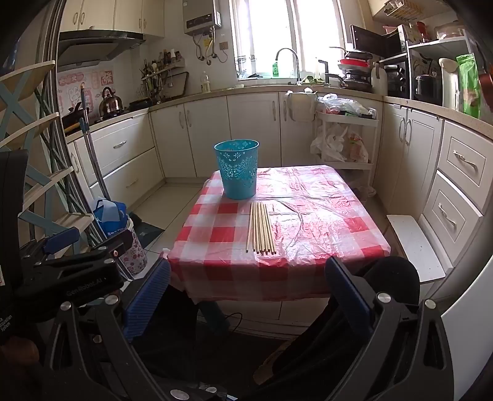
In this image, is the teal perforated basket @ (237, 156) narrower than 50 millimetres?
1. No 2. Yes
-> 1. No
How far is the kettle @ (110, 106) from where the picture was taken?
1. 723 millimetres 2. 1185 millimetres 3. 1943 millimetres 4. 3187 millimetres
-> 2. 1185 millimetres
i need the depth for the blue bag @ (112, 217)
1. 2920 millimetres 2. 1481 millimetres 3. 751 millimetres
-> 3. 751 millimetres
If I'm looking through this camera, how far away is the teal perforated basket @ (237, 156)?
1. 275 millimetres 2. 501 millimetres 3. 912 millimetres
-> 2. 501 millimetres
